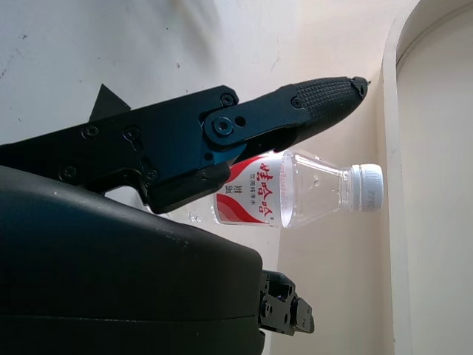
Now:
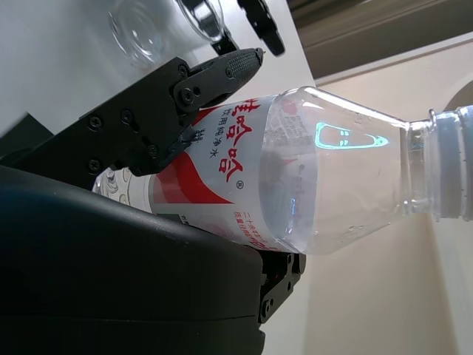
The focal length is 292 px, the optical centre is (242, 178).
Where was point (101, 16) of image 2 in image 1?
out of view
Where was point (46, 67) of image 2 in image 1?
[97, 10]
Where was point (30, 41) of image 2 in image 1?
out of view
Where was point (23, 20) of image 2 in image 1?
out of view
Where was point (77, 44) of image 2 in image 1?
out of view
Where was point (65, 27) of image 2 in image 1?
out of view
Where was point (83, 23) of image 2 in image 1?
out of view
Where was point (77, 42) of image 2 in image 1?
out of view
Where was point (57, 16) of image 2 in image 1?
out of view
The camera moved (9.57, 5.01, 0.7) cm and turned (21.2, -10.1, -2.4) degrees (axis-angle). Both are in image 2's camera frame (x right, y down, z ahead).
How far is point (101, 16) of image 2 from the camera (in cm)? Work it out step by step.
Match in image 1: out of view, so can't triangulate
Depth by eye ≈ 26.3 cm
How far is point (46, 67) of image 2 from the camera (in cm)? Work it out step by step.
Match in image 1: (97, 10)
Lens distortion: small
Without the rotation = (97, 10) rotated by (-21.2, 10.1, 2.4) degrees = (174, 135)
Parallax in x = 174 − 46 = 128 px
Pixels from centre = 174 − 242 = -68 px
Depth = (focal length × move right − pixels from centre × move ahead) / parallax = (292 × 9.57 − (-68) × 0.7) / 128 = (2794.44 − (-47.6)) / 128 = 2842.04 / 128 = 22.2 cm
